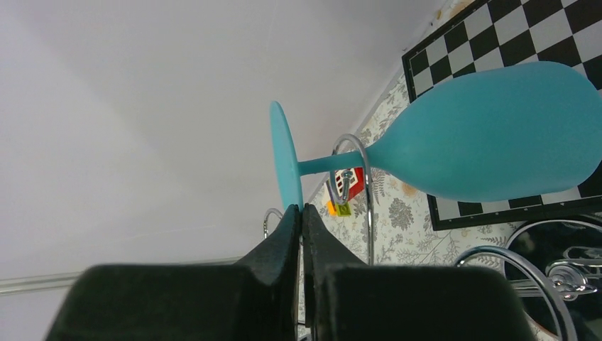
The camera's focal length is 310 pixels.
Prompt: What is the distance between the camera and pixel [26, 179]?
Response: ~54.5 centimetres

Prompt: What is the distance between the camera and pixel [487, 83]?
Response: ~16.3 centimetres

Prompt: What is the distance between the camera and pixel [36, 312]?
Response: ~75.6 centimetres

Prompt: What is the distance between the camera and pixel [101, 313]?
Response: ~3.1 centimetres

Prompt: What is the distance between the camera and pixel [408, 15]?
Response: ~52.0 centimetres

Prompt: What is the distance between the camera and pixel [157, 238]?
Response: ~81.3 centimetres

